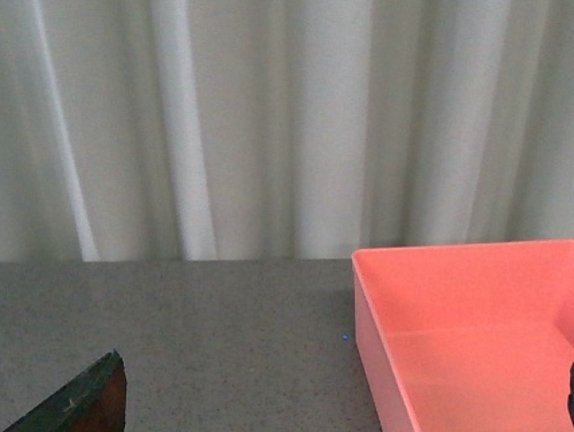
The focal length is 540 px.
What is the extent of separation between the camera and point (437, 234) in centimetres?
72.2

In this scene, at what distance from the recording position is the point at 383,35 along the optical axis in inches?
24.37

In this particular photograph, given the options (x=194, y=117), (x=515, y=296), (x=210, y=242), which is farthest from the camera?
(x=210, y=242)

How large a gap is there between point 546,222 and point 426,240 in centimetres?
16.7

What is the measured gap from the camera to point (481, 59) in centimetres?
60.1

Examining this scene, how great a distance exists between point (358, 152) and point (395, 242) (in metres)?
0.18

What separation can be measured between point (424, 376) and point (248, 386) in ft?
0.57

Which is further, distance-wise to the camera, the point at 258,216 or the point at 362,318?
the point at 258,216

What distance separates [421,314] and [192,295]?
0.28 meters

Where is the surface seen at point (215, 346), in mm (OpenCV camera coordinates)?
(-76, 140, 567)

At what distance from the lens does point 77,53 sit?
0.61m

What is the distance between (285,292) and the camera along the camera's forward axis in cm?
65.7

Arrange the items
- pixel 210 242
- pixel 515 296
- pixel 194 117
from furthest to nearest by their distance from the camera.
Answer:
pixel 210 242 → pixel 194 117 → pixel 515 296

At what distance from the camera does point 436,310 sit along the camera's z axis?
569mm

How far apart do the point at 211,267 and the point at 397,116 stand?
31.1 cm

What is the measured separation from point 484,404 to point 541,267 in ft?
0.55

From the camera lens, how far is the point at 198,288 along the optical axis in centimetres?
67.0

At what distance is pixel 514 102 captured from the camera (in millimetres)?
664

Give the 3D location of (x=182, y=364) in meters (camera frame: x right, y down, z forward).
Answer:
(-0.107, 0.152, 0.542)

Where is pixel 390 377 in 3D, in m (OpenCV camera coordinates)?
(0.076, 0.118, 0.384)

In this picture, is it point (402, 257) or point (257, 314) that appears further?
point (257, 314)

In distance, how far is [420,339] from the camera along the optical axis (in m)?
0.56

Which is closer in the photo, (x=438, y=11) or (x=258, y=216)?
(x=438, y=11)
